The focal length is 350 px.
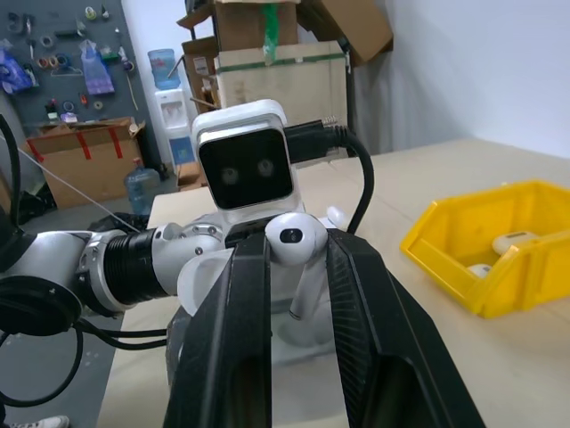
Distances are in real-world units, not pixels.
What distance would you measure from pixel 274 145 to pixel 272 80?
3.054 ft

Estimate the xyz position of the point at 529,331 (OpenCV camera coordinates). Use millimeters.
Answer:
(227, 107, 317)

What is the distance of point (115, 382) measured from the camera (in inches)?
12.21

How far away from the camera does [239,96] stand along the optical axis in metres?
1.019

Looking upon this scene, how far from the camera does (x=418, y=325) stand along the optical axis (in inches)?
2.50

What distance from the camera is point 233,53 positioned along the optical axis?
96.4cm

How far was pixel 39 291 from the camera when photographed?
25.1cm

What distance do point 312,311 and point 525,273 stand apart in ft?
0.950

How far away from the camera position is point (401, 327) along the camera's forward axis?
6.2 cm

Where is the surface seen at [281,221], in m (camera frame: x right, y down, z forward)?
(0.001, 0.002, 0.102)

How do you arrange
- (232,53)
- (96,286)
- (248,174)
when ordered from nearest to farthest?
(248,174) < (96,286) < (232,53)

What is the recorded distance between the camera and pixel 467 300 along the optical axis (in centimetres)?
33.2

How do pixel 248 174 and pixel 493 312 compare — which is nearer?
pixel 248 174

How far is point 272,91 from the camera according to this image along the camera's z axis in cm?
103.9

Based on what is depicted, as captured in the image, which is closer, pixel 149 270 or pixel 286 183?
pixel 286 183

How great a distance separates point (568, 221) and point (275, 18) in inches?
34.24

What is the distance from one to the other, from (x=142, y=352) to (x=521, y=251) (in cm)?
36.0
